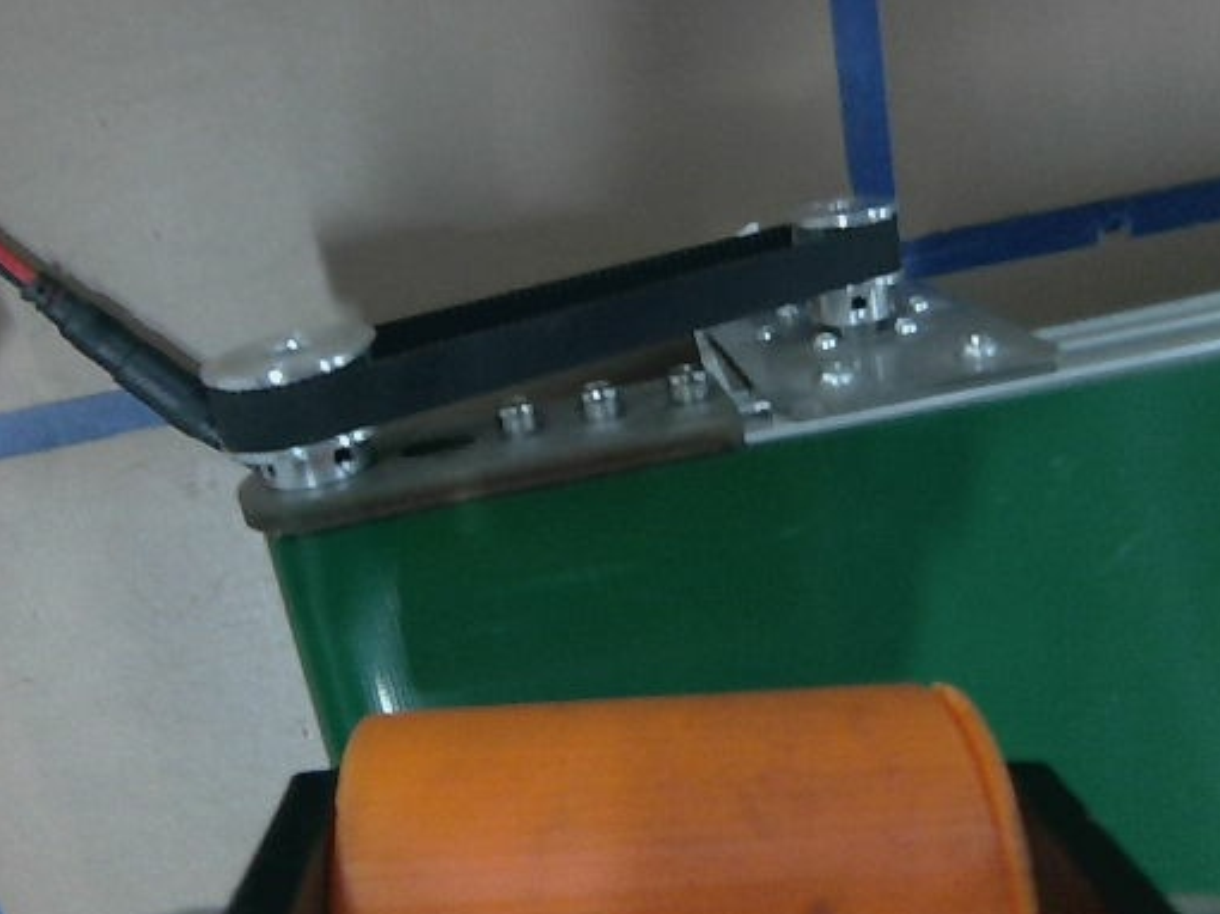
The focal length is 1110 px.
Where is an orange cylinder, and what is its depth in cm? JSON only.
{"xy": [795, 826], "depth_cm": 12.7}
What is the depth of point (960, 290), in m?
0.25
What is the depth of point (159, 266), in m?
0.23
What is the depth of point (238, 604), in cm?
25.4
